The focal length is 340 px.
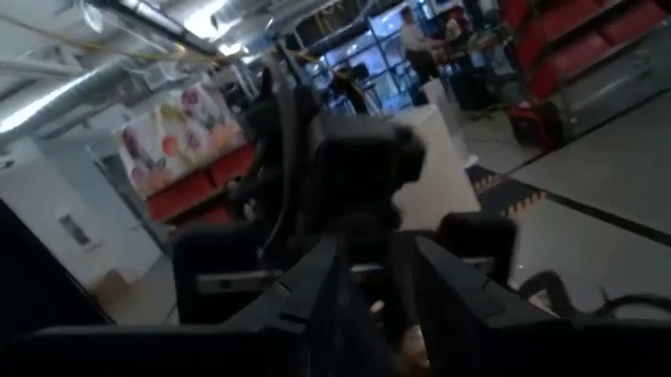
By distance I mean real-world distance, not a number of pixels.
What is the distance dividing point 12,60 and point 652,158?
5.429m

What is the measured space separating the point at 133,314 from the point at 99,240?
164.1 cm

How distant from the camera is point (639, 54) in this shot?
280.9 cm

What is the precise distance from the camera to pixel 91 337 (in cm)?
3.8

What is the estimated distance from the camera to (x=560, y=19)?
261.2 cm

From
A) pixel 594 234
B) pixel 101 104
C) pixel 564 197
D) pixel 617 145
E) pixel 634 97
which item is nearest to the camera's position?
pixel 594 234

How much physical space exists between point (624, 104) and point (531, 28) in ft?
3.349

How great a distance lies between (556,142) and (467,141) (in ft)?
3.601

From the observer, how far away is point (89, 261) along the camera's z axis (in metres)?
4.848

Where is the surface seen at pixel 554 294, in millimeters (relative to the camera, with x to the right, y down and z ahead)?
(394, 191, 618)

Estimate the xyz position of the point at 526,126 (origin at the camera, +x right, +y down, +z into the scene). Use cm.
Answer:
(162.4, -55.4, 292.2)

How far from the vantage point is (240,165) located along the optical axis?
99.46 inches

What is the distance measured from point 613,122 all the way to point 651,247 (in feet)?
5.101

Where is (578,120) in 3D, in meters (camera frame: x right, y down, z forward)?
(1.987, -0.576, 2.799)

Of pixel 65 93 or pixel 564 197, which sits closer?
pixel 564 197

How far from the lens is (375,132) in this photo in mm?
184

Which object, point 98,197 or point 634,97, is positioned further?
point 98,197

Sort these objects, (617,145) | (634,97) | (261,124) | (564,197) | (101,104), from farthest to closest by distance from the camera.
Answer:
(101,104), (634,97), (617,145), (564,197), (261,124)

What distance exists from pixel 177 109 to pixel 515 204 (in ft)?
7.908

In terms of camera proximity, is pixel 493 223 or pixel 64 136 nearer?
pixel 493 223

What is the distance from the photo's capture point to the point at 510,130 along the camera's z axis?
3.485m

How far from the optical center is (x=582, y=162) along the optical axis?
2410 millimetres

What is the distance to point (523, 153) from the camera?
292.9 centimetres
